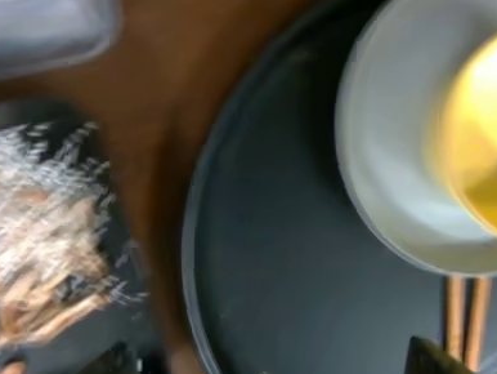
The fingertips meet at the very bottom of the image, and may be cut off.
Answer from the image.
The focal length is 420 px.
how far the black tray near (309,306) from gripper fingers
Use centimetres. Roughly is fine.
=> about 19 cm
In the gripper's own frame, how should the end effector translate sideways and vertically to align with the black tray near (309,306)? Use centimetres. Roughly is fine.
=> right 2 cm, down 11 cm
